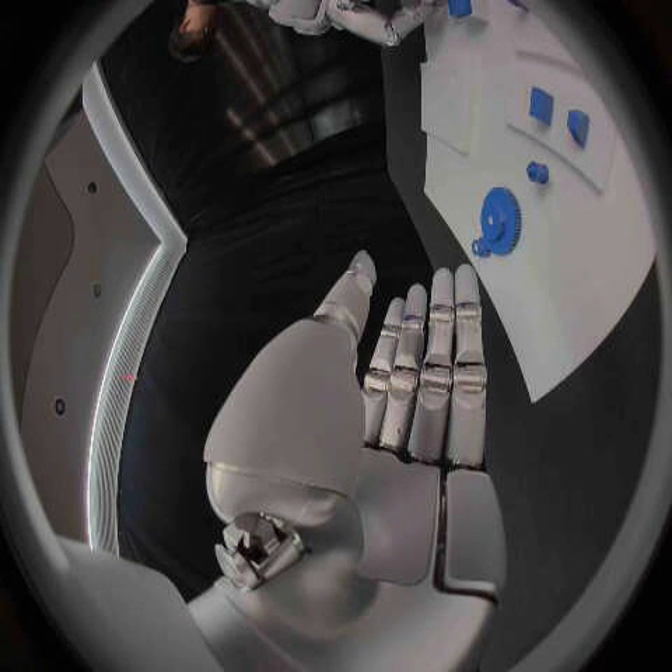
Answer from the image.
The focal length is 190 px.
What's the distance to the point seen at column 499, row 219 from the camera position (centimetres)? about 13 cm
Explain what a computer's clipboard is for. It temporarily holds copied or cut data so that it can be pasted somewhere else.
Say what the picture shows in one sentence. It shows a metallic-looking robot hand seen through a wide-angle lens, near a pale surface with a few blue objects on it.
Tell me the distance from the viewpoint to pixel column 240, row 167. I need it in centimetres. about 125 cm
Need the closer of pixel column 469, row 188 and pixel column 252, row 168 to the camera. pixel column 469, row 188
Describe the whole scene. A silvery robotic hand with its fingers extended fills the middle of a round, fisheye view. To the upper right, several blue parts lie on a pale surface, including a round one with a toothed edge. Dark material covers much of the background, with a bright lit strip on the left and part of a person's head near the top.
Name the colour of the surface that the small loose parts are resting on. White or light grey.
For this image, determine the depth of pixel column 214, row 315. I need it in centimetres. about 101 cm
